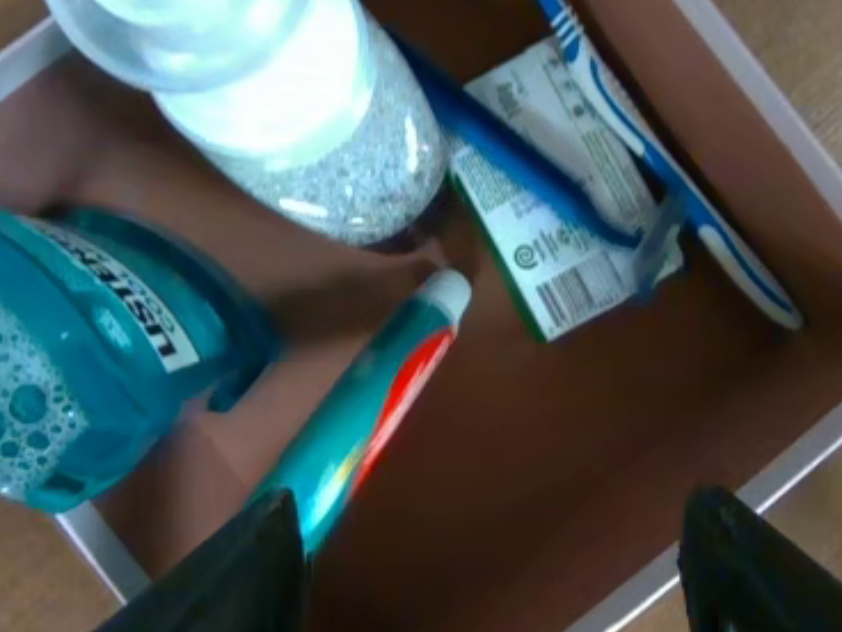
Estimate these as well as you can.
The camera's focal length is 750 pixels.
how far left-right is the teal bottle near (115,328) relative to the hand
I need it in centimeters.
The left/right displacement of the teal bottle near (115,328) relative to the tool tip is 7.6 centimeters left.
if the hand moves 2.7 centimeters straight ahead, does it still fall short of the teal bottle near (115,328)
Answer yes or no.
yes
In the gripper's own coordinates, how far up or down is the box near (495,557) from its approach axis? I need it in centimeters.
The up/down offset of the box near (495,557) from the tool axis, in the gripper's frame, is 13.1 centimeters down.
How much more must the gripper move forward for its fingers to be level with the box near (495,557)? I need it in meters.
In the gripper's forward direction, the gap from the tips to the box near (495,557) measures 0.114 meters.
